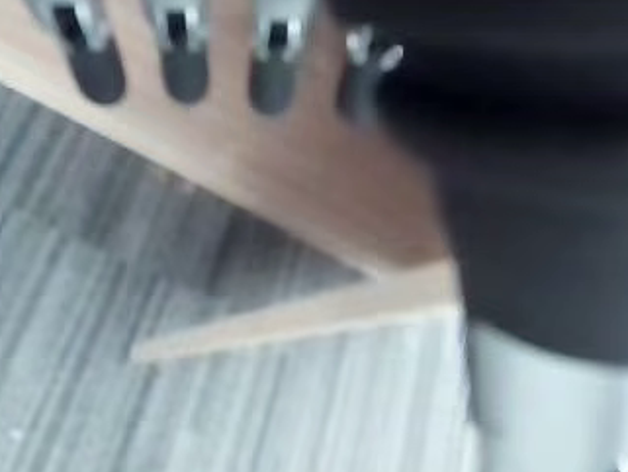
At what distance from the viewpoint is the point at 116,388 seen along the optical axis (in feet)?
1.869

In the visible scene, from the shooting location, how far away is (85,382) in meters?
0.554

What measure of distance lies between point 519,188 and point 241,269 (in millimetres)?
622

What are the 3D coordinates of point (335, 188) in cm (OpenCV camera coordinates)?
(2.4, -5.8, 70.2)

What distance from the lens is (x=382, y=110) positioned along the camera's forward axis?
0.224ft

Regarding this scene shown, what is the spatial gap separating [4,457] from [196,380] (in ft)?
0.622

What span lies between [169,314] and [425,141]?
1.904ft

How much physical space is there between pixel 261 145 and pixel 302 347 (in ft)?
0.784

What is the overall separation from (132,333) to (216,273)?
0.115 m

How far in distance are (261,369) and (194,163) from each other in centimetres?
24.0

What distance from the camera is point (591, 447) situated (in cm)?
9.2

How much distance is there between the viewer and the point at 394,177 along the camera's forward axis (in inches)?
29.89

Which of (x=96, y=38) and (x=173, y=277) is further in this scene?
(x=173, y=277)

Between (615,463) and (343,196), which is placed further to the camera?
(343,196)

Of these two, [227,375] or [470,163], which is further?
[227,375]

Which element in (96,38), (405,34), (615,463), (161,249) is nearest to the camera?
(405,34)

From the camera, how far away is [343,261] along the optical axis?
2.490 feet

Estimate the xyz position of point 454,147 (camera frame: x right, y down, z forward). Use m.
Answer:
(0.015, -0.009, 0.064)

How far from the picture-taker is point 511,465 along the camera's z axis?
10.5 cm

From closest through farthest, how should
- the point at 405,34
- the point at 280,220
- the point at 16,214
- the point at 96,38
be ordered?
the point at 405,34 → the point at 96,38 → the point at 16,214 → the point at 280,220

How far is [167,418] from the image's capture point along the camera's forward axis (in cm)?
59.2

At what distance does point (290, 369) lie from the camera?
0.682 meters

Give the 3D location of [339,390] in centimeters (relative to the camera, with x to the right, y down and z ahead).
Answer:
(2.8, 18.2, 71.2)
